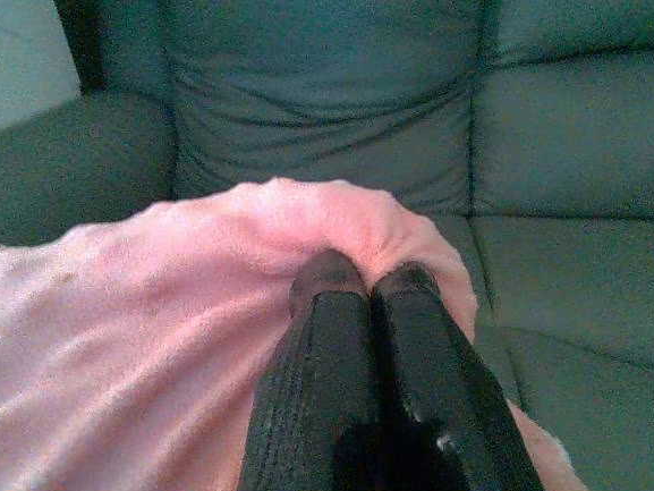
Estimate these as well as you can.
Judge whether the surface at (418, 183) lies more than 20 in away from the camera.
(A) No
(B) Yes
(B) Yes
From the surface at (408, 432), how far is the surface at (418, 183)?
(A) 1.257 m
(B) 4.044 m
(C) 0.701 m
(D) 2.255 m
(C) 0.701 m
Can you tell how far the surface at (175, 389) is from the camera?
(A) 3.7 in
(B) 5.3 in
(A) 3.7 in
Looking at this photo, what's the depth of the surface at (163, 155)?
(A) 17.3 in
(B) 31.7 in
(B) 31.7 in
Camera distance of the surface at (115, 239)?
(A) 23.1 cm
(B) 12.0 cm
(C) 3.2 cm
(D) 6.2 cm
(B) 12.0 cm
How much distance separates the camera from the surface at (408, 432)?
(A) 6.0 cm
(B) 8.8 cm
(A) 6.0 cm
